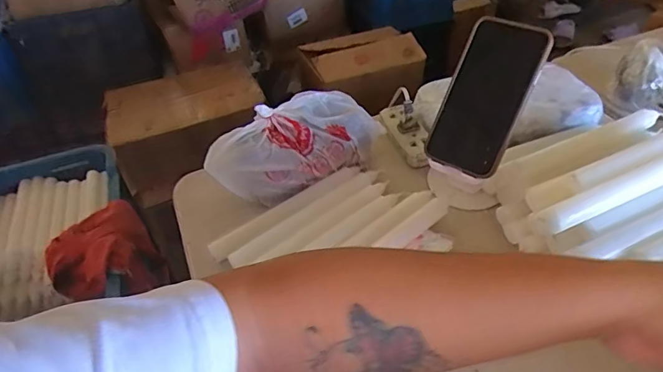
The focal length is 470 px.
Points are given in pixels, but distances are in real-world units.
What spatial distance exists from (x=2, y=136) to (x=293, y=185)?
1.406 meters

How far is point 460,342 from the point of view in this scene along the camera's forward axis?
26.5cm

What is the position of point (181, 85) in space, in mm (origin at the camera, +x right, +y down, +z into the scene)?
(-431, -289, 1342)

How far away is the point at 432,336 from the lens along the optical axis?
26.4 cm

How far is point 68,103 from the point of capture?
1.416 meters

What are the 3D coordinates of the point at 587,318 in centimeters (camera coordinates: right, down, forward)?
(14.0, 7.2, 25.5)

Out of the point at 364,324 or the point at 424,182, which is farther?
the point at 424,182

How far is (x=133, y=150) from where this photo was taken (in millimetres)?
1199

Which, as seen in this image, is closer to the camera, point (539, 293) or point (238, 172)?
point (539, 293)

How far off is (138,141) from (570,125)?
0.998 metres

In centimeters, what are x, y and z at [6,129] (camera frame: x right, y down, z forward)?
(-103.2, -18.1, 148.4)

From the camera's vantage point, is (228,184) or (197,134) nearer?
(228,184)

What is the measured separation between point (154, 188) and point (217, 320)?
3.744 feet

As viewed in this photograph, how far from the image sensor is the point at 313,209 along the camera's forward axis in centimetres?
52.5

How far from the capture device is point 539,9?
2.306 metres

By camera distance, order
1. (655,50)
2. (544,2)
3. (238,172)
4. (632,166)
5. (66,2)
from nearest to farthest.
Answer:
(632,166), (238,172), (655,50), (66,2), (544,2)

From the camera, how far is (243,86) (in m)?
1.358

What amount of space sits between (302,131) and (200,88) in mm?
894

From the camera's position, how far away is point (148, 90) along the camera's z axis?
51.69 inches

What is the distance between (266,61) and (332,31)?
32.6cm

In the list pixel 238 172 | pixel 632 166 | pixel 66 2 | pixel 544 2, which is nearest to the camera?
pixel 632 166

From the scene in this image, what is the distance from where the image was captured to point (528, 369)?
0.401m

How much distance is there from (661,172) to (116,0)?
1.410 metres
